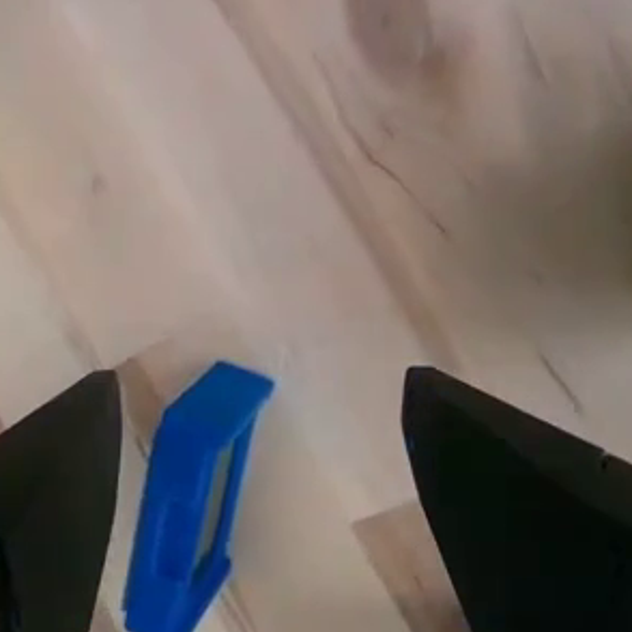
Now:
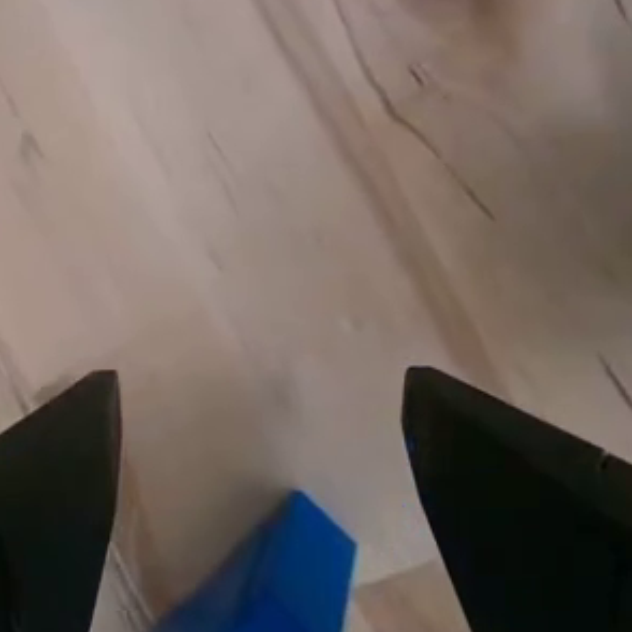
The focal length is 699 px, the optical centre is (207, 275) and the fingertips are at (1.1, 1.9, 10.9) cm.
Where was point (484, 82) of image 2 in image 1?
[438, 133]
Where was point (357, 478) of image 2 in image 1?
[353, 438]
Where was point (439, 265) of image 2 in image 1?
[408, 272]
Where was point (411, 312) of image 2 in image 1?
[388, 308]
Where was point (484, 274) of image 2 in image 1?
[443, 279]
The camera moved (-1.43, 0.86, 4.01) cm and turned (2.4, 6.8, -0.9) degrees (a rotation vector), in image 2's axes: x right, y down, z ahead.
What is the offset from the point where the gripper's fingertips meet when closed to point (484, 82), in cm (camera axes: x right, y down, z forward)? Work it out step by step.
Match in image 1: (438, 133)
Lens distortion: small
Corrected for the turn = (438, 133) rotated by (-2.4, -6.8, 0.9) degrees = (350, 170)
Parallax in x = 350 - 484 = -134 px
Pixels from centre = 350 - 207 = 143 px
Depth = (focal length * move right - pixels from centre * move ahead) / parallax = (699 * (-1.43) - 143 * 4.01) / (-134) = (-999.57 - 573.43) / (-134) = -1573 / (-134) = 11.7 cm
Right of the camera = (x - centre x) * depth / focal length = (484 - 207) * 11.7 / 699 = 4.6 cm
Down from the camera = (y - centre y) * depth / focal length = (82 - 275) * 11.7 / 699 = -3.2 cm
Offset = (right, down, depth) - fingertips = (4.6, -3.2, 11.7) - (1.1, 1.9, 10.9) = (3.5, -5.1, 0.8) cm
Between the fingers? no
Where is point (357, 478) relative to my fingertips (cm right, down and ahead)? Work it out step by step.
Match in image 1: (353, 438)
Lens distortion: small
Corrected for the turn = (353, 438) rotated by (-2.4, -6.8, 0.9) degrees = (266, 468)
Parallax in x = 266 - 357 = -91 px
Pixels from centre = 266 - 207 = 59 px
Depth = (focal length * move right - pixels from centre * move ahead) / parallax = (699 * (-1.43) - 59 * 4.01) / (-91) = (-999.57 - 236.59) / (-91) = -1236.16 / (-91) = 13.6 cm
Right of the camera = (x - centre x) * depth / focal length = (357 - 207) * 13.6 / 699 = 2.9 cm
Down from the camera = (y - centre y) * depth / focal length = (478 - 275) * 13.6 / 699 = 3.9 cm
Offset = (right, down, depth) - fingertips = (2.9, 3.9, 13.6) - (1.1, 1.9, 10.9) = (1.8, 2.0, 2.7) cm
Between the fingers? no
